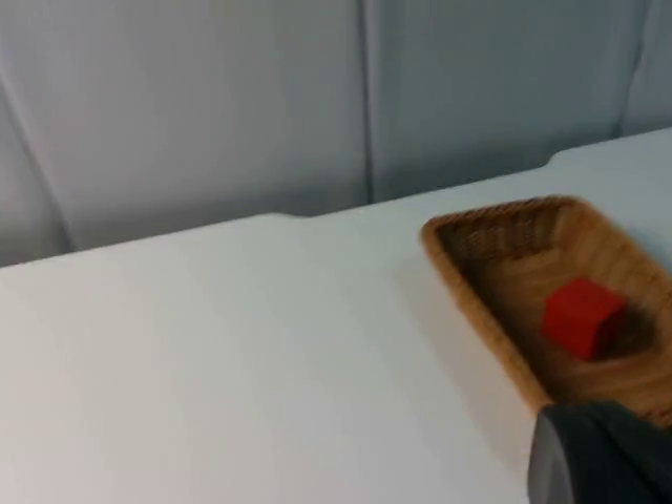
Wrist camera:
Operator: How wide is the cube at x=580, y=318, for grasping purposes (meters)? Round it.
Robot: 0.07 m
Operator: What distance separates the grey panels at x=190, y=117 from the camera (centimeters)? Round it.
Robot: 77 cm
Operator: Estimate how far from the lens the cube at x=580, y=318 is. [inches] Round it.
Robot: 23 in
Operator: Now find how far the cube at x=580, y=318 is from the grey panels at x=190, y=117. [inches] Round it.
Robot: 19 in
